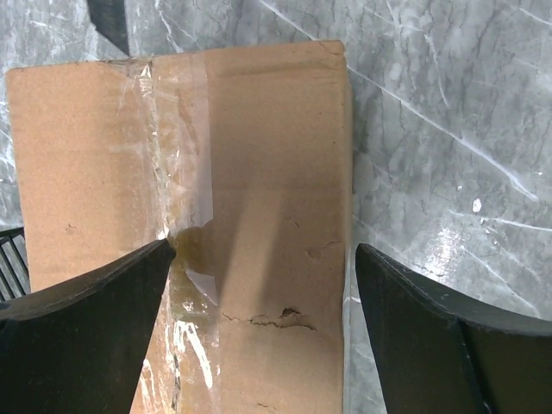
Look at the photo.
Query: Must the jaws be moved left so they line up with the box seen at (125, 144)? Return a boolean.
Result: true
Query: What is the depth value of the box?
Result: ~150 mm
